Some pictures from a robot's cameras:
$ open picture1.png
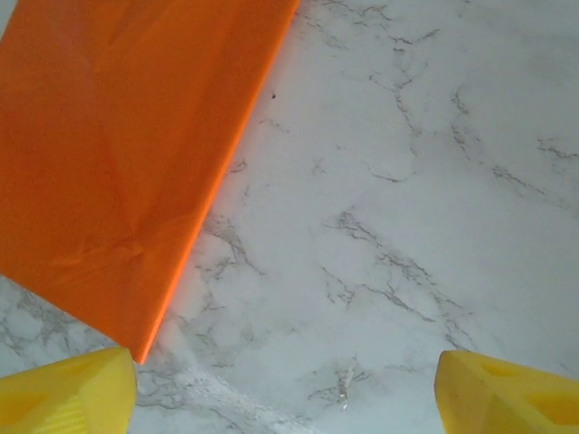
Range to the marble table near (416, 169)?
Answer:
25.7 centimetres
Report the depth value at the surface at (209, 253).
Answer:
29.2 centimetres
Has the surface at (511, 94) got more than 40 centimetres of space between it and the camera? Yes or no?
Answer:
no
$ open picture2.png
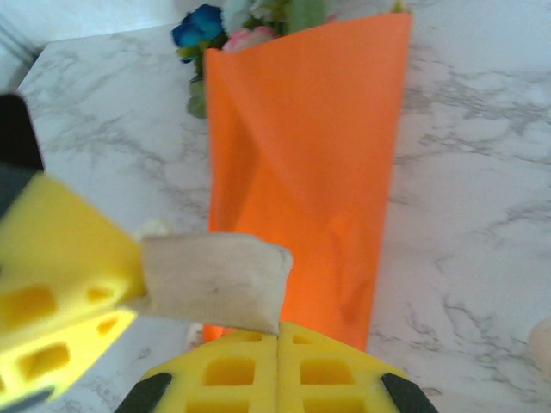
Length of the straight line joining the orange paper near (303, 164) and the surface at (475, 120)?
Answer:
18.4 centimetres
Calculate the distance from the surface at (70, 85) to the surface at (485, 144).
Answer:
57.4 centimetres
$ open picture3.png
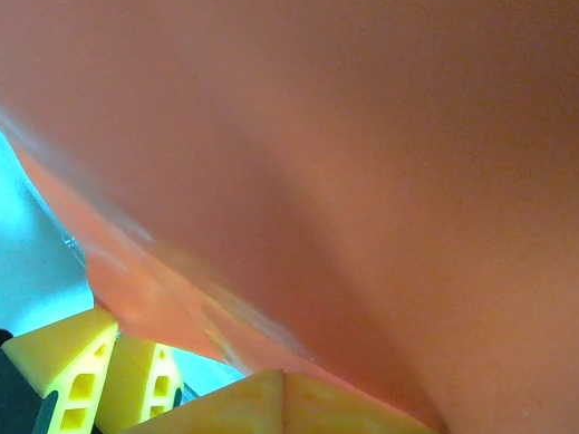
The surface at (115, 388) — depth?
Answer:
19.4 centimetres
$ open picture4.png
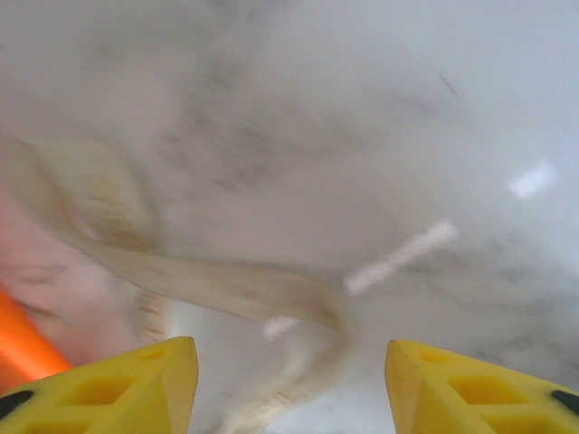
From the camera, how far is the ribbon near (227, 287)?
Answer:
15.4 centimetres
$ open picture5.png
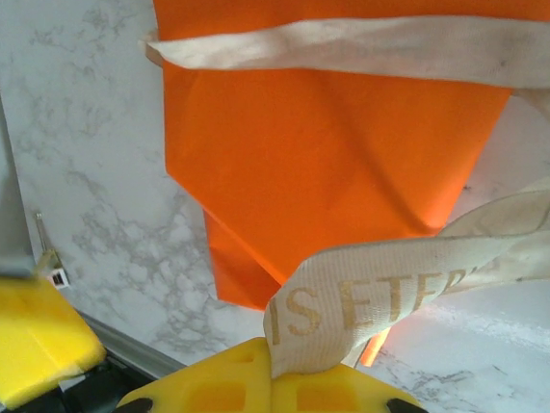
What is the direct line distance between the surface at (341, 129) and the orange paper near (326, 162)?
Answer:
2.1 centimetres
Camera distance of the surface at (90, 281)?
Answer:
51.1 centimetres
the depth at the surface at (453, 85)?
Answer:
17.1 centimetres
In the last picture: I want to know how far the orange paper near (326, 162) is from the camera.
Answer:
21.7 centimetres
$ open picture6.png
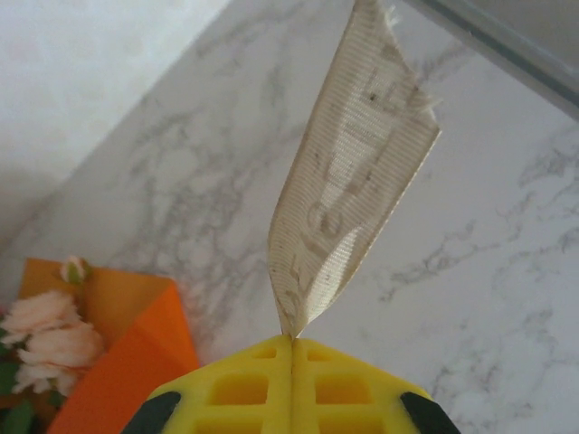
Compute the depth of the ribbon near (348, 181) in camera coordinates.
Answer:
8.8 centimetres
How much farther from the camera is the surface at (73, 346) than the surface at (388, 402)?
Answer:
26.6 centimetres
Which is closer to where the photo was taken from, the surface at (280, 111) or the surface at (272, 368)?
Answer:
the surface at (272, 368)
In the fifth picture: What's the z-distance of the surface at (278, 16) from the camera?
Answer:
21.2 centimetres
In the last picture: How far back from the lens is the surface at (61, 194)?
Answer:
42.6 centimetres
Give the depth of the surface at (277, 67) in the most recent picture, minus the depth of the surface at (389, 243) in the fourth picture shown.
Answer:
22.8 centimetres
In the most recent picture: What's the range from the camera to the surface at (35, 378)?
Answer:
32.4 centimetres
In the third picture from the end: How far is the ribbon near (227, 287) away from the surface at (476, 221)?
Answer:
10.1 centimetres
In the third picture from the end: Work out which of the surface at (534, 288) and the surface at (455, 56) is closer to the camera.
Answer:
the surface at (455, 56)
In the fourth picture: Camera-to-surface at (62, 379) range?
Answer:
6.9 centimetres
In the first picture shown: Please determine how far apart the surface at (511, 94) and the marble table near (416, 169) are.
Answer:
7.1 centimetres
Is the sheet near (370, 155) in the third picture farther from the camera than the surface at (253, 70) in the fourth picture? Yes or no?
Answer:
no
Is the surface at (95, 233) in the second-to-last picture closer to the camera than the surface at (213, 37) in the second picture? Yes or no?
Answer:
no
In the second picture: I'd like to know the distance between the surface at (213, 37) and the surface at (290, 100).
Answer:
23.7 centimetres
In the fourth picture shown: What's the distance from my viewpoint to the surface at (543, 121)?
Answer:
10.7 centimetres
